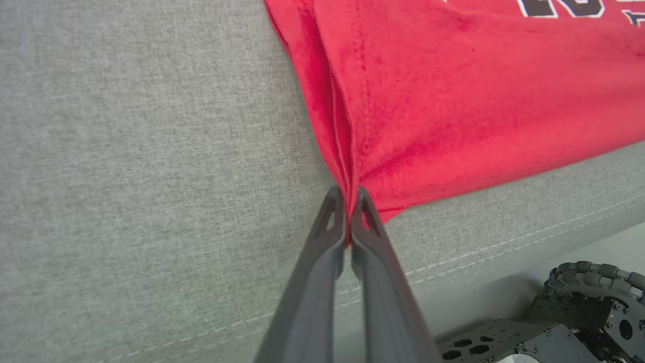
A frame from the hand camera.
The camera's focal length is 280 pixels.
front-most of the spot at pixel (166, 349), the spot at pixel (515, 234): the spot at pixel (166, 349)
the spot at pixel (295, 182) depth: 11.8 centimetres
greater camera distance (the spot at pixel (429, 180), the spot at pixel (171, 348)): the spot at pixel (429, 180)
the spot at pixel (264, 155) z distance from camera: 11.7 centimetres
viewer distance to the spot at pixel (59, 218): 10.3 centimetres
